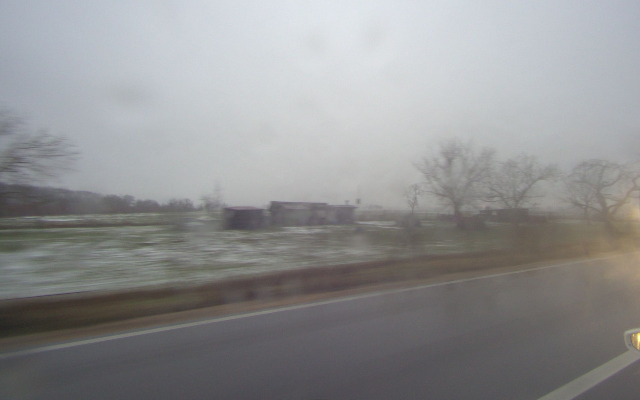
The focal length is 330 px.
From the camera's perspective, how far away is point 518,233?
15856 millimetres

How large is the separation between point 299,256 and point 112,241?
13.7 m

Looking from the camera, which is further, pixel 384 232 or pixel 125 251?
pixel 384 232

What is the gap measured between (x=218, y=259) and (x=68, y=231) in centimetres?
2233

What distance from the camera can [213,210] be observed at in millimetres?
37262

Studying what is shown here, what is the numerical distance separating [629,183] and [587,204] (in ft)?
13.0

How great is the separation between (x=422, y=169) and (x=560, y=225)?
20847mm

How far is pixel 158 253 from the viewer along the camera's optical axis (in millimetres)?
16619

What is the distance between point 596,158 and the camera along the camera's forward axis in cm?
3437

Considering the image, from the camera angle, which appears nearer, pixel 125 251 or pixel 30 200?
pixel 125 251

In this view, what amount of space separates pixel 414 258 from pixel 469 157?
3000cm

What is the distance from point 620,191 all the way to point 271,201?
132 ft

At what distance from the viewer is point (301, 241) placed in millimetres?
22372

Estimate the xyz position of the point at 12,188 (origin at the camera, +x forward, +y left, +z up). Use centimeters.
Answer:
(3048, 2876, 123)

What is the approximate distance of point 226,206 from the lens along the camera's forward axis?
1400 inches

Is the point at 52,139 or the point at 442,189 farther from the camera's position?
the point at 442,189

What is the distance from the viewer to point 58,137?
29.5 m

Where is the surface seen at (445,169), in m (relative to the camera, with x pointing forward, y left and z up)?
(36.45, -13.62, 3.56)

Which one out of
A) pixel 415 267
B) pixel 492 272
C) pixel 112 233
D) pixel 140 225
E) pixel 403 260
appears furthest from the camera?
pixel 140 225

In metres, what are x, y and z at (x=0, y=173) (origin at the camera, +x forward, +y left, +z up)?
(29.04, 28.49, 2.47)

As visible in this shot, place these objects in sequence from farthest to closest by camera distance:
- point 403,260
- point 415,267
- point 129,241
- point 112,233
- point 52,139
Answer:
point 52,139 > point 112,233 > point 129,241 > point 403,260 > point 415,267

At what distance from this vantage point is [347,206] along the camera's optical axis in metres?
46.1

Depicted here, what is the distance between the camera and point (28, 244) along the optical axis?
19.4 metres
